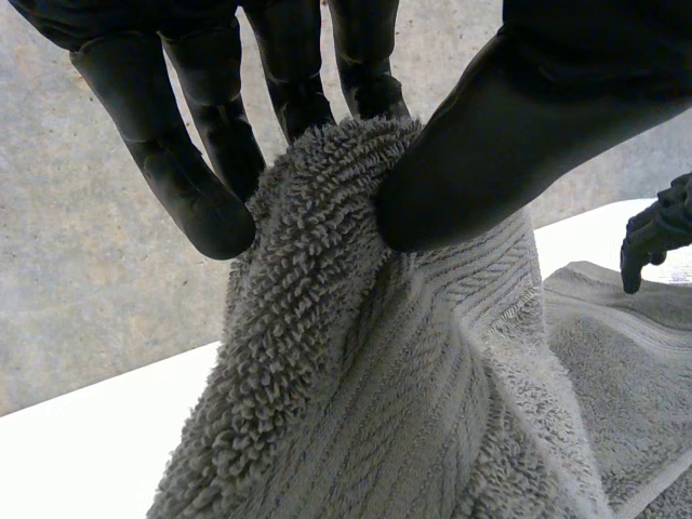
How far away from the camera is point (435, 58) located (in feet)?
2.333

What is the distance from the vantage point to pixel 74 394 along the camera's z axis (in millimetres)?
585

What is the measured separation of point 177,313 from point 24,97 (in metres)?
0.334

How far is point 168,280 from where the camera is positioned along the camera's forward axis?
2.029 feet

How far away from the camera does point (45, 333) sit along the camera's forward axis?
576mm

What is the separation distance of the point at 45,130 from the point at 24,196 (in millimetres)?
90

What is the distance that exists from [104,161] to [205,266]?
19.5 cm

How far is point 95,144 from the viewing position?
560 millimetres

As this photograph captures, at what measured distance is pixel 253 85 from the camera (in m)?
0.628

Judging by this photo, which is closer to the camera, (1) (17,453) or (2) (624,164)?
(1) (17,453)

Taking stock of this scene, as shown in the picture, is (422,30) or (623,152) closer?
(422,30)

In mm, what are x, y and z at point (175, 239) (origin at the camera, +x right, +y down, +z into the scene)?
(-249, -34, 614)

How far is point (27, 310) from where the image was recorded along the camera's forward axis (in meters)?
0.566

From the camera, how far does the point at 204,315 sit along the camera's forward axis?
0.641 meters

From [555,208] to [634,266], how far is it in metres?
0.514

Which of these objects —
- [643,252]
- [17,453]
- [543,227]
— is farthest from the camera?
[543,227]

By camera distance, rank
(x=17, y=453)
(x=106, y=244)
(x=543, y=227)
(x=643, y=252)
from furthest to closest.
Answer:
(x=543, y=227)
(x=106, y=244)
(x=17, y=453)
(x=643, y=252)

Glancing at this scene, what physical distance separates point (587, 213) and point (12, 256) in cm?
95.8

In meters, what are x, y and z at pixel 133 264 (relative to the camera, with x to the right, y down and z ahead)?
(-0.303, 0.002, 0.600)

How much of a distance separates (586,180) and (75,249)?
2.969 feet

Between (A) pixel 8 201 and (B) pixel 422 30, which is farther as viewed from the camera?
(B) pixel 422 30

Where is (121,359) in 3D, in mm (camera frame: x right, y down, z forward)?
(-327, 140, 611)

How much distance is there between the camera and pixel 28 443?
46.8 centimetres
